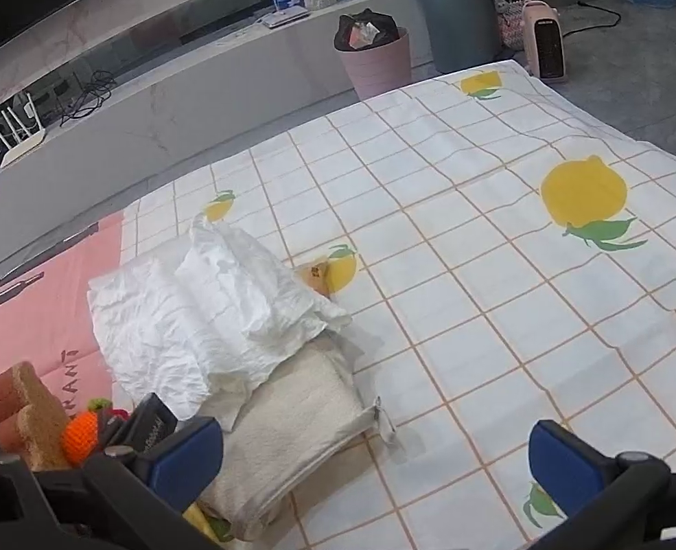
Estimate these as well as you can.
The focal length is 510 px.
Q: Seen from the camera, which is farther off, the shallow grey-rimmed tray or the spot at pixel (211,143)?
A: Not in the image.
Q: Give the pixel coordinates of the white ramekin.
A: No white ramekin in this image.
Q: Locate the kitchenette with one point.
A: Can't see any kitchenette.
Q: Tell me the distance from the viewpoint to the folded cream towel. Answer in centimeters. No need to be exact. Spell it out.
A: Twenty-six centimetres.
